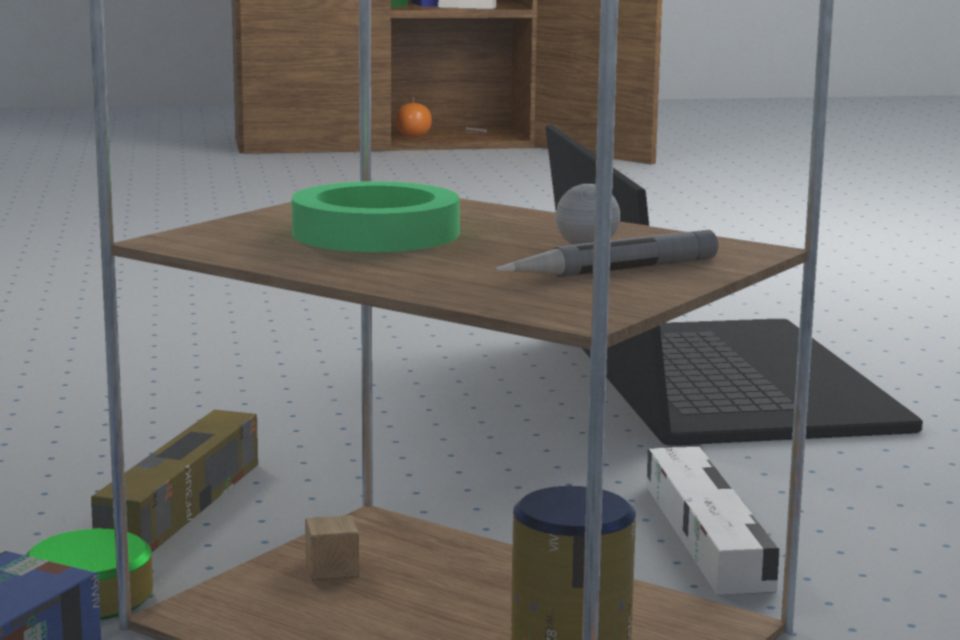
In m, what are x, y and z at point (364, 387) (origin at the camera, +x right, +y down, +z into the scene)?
(-0.088, 0.051, 1.287)

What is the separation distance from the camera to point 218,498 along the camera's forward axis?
1342mm

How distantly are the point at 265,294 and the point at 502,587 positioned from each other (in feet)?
2.862

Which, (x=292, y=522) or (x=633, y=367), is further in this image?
(x=633, y=367)

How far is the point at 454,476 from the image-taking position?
1.396 m

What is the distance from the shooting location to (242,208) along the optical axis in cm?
245.3

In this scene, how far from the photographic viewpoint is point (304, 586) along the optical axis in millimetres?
1166

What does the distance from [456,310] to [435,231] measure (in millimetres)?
155

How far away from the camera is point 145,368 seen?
168.1cm

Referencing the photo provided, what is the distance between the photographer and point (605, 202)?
83.0 centimetres

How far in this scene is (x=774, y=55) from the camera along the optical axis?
3.655m

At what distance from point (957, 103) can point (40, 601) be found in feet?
9.884

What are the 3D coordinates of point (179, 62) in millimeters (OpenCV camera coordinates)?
(-609, -522, 3436)

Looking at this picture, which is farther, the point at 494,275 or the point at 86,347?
the point at 86,347

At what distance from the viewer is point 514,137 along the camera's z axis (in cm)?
302.7

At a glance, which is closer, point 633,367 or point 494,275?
point 494,275

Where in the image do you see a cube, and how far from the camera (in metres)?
(332,547), 1.172 metres

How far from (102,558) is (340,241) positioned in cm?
28.6
